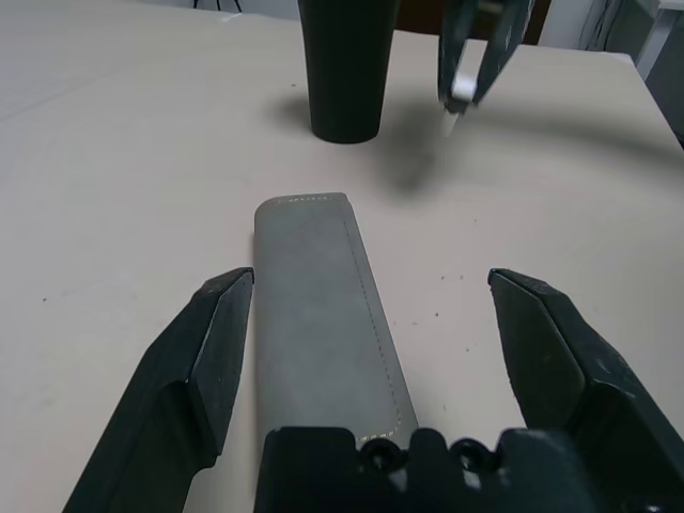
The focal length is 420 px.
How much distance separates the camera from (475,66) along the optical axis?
0.52 m

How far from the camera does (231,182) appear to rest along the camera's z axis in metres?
0.30

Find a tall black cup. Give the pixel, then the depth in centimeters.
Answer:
(344, 64), 30.4 centimeters

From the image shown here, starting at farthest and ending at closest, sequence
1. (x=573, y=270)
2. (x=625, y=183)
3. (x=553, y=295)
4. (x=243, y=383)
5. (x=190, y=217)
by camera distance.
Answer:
(x=625, y=183) > (x=190, y=217) > (x=573, y=270) > (x=243, y=383) > (x=553, y=295)

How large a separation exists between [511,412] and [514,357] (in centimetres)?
8.2

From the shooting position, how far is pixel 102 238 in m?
0.25

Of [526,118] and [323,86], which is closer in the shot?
[323,86]

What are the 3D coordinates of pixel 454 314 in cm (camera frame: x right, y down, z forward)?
(5.7, 2.9, 21.3)

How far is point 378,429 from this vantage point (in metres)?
0.14

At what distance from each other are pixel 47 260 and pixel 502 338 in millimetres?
245

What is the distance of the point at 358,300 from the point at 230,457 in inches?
3.16

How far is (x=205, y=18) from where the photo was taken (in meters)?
0.67

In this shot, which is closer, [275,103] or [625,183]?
[625,183]

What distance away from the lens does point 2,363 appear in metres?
0.19

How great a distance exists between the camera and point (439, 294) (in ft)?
0.73

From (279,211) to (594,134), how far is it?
0.31m

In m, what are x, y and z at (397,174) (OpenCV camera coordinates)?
(0.041, -0.062, 0.316)

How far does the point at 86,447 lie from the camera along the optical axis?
6.26 inches
